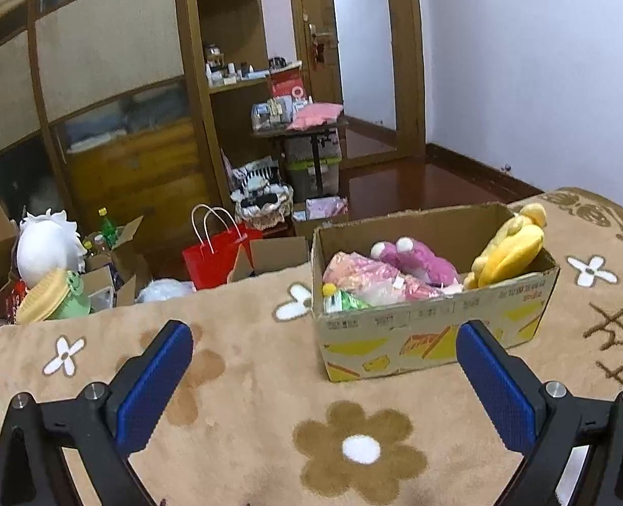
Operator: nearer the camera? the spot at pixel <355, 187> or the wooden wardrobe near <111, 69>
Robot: The wooden wardrobe near <111, 69> is the nearer one.
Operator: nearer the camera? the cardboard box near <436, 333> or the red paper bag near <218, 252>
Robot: The cardboard box is the nearer one.
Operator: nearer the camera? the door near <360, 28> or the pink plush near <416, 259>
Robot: The pink plush is the nearer one.
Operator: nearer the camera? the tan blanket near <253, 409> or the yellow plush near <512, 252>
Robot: The yellow plush is the nearer one.
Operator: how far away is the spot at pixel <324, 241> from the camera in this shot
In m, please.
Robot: Roughly 0.378 metres from the viewpoint.
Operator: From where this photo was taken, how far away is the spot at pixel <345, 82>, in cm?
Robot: I'd estimate 181.8 centimetres.
